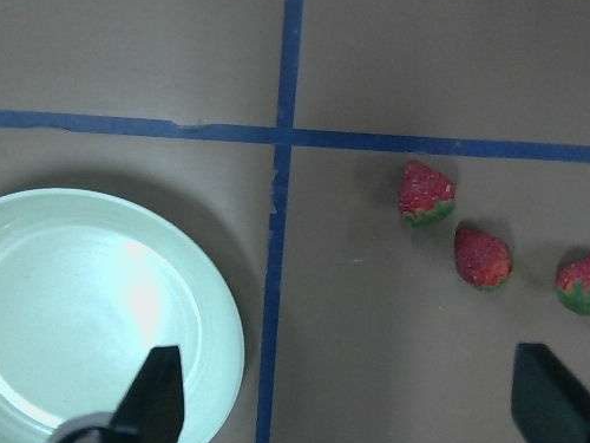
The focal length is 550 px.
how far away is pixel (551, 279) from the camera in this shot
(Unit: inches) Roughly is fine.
Somewhere near 13in.
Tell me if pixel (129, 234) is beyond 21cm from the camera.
Yes
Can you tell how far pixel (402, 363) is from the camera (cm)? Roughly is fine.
About 36cm.
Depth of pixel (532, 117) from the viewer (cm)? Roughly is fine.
31cm, roughly.
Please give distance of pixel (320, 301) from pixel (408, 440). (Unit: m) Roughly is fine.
That's roughly 0.12m.
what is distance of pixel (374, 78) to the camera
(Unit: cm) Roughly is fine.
Close to 31cm.
